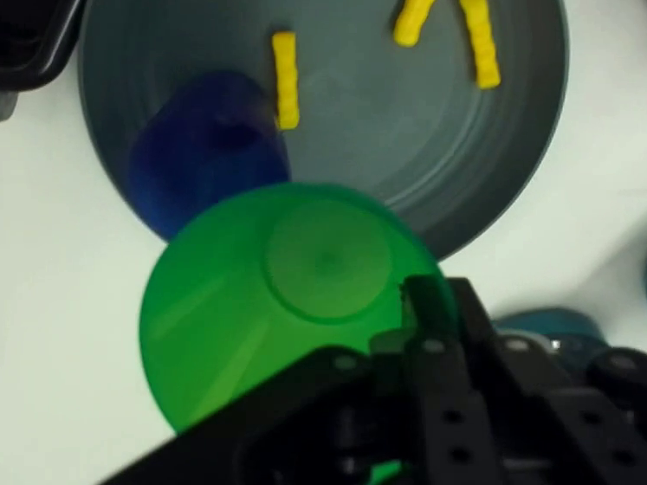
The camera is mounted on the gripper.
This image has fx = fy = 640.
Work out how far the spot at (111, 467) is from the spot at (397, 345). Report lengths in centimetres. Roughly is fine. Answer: Straight line: 51 centimetres.
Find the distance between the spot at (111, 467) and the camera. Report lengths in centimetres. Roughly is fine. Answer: Depth: 57 centimetres.
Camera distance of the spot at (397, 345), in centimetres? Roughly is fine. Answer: About 14 centimetres.
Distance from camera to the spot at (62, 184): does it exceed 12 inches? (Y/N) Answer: Y
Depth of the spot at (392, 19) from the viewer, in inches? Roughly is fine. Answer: 13 inches.
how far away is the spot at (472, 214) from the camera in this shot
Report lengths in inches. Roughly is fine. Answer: Roughly 15 inches from the viewpoint.
